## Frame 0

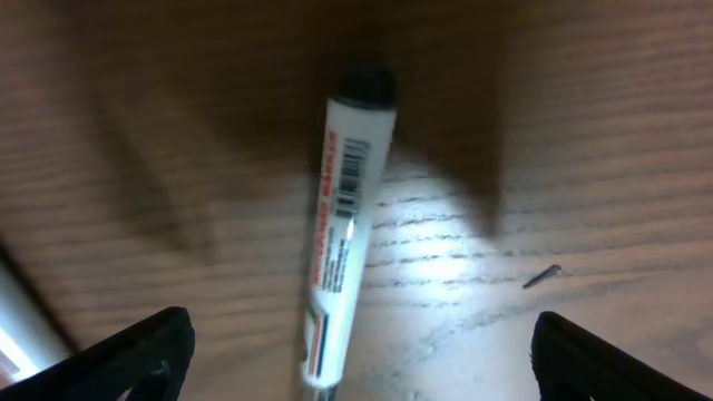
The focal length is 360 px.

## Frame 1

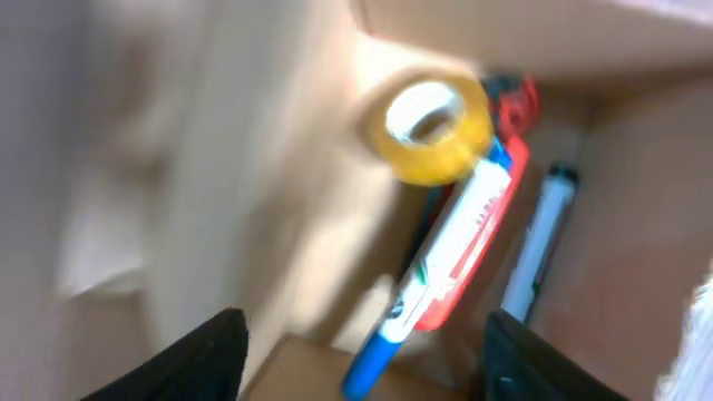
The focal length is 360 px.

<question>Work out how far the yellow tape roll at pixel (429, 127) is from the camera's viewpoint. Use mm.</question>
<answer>approx. 175 mm</answer>
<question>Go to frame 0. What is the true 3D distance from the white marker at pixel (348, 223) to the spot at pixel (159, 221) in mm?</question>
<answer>approx. 58 mm</answer>
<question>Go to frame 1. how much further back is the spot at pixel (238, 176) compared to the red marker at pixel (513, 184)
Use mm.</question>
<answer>approx. 49 mm</answer>
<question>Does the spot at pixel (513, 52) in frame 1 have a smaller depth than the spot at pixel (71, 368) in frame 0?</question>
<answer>nope</answer>
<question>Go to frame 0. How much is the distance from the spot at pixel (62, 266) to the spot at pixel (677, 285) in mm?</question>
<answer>approx. 200 mm</answer>
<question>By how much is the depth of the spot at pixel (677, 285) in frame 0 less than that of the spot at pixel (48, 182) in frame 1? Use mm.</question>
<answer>104 mm</answer>
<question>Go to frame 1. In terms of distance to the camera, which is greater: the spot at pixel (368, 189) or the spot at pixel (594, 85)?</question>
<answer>the spot at pixel (368, 189)</answer>
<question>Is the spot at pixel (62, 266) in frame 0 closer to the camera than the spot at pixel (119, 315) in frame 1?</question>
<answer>yep</answer>
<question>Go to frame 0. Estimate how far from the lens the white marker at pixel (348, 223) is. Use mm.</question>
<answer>approx. 88 mm</answer>
